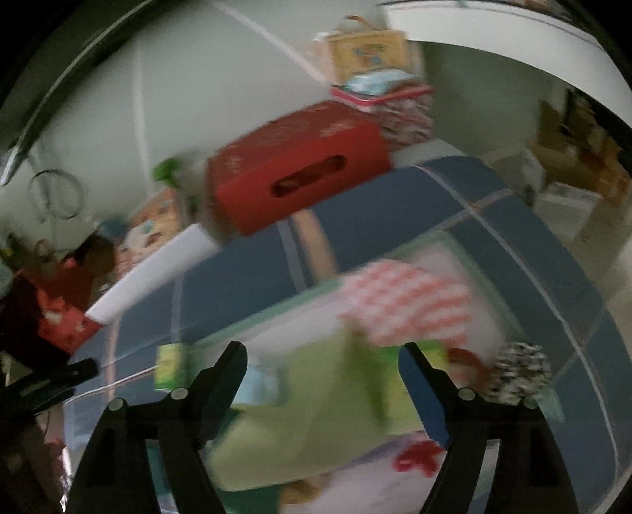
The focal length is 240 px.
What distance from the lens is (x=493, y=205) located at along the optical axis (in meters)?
0.249

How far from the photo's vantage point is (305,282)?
27.8 centimetres

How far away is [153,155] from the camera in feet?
1.541

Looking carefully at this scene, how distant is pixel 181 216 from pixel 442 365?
50.3 cm

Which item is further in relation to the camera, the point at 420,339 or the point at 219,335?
the point at 219,335

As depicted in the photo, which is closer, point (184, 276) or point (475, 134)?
point (184, 276)

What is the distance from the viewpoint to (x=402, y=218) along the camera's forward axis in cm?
28.5

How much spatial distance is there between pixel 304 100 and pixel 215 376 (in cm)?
66.2

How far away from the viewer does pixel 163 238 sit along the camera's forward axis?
0.411 meters

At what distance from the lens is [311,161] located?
40.0 cm

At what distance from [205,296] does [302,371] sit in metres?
0.201

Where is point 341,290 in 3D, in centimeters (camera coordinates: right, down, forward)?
(2.1, 1.1, 23.6)

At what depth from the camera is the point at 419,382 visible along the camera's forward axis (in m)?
0.084

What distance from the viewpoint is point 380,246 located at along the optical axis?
0.272m

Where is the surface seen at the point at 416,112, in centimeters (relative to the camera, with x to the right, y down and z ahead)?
(22.1, -38.3, 43.0)

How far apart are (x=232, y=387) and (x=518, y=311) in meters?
0.245

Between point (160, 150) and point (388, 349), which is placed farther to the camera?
point (160, 150)
